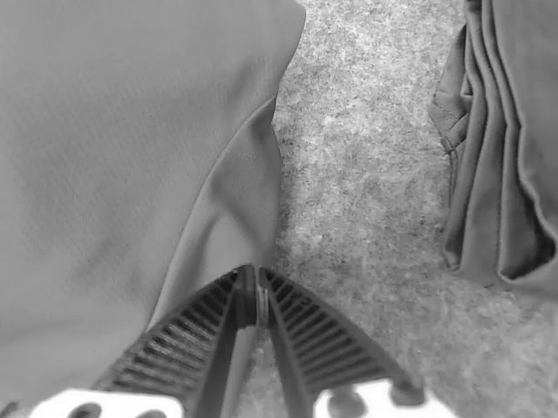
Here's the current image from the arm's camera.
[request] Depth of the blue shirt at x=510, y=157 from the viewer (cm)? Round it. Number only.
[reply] 17
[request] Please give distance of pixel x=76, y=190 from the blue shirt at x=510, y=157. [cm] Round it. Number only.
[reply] 17
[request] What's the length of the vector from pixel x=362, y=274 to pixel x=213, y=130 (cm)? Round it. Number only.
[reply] 9
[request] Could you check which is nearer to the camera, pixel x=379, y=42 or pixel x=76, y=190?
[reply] pixel x=76, y=190
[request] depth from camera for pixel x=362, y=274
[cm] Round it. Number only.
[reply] 18
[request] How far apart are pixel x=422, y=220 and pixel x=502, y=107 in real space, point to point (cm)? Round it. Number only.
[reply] 6
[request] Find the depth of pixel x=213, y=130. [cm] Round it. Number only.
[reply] 16
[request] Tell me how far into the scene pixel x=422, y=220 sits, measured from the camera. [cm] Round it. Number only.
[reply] 18
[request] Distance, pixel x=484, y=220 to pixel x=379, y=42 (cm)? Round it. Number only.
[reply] 11
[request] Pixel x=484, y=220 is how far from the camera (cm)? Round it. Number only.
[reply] 17
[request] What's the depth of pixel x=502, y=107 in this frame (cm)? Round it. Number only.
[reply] 18
